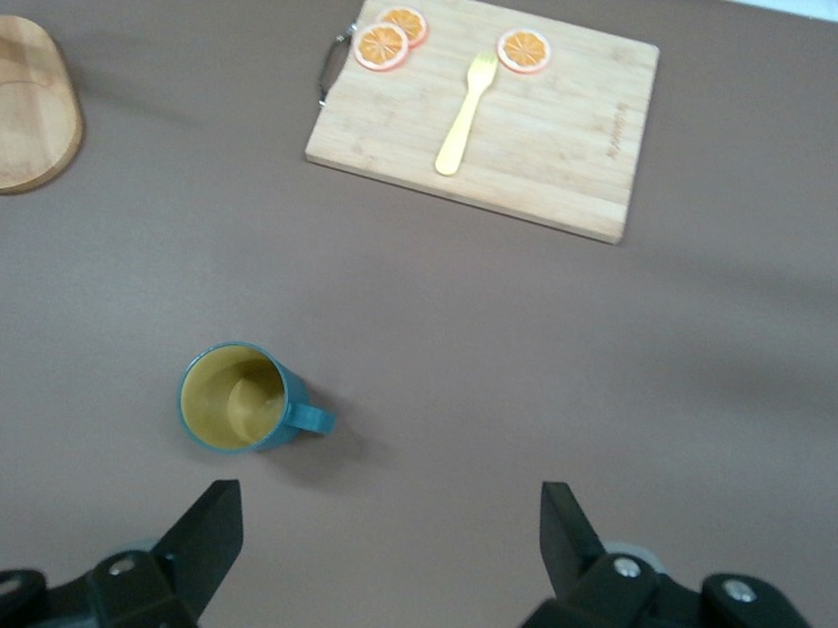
How far do I shift left or right to line up with the cup located at (242, 402) in cm? Leave out the unit. Count left as positive.
Answer:
15.0
How far does the camera sit from the cup located at (242, 402) in cm? Leave out the unit.
Answer:
44.9
